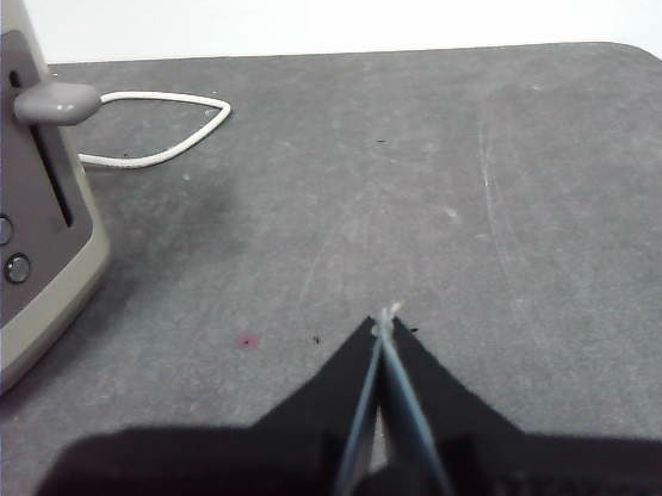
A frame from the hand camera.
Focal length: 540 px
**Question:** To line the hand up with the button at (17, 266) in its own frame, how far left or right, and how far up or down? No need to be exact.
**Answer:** Left 17 centimeters and down 3 centimeters.

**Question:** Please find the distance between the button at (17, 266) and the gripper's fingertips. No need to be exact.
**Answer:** 20 centimeters.

